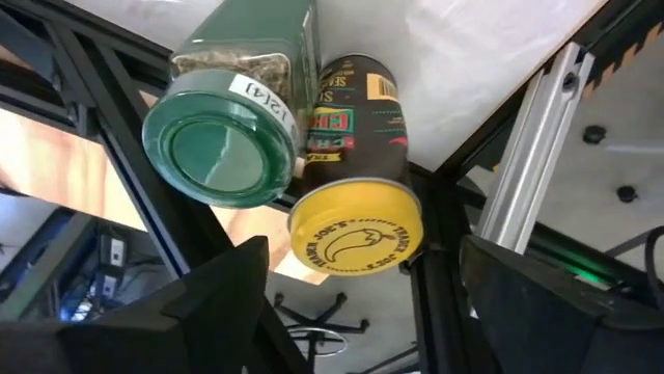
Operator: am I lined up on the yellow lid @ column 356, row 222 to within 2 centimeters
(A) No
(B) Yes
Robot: (B)
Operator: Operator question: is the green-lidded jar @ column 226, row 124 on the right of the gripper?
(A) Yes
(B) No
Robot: (B)
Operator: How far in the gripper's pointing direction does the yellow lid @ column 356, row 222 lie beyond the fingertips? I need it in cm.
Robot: 0.5 centimeters
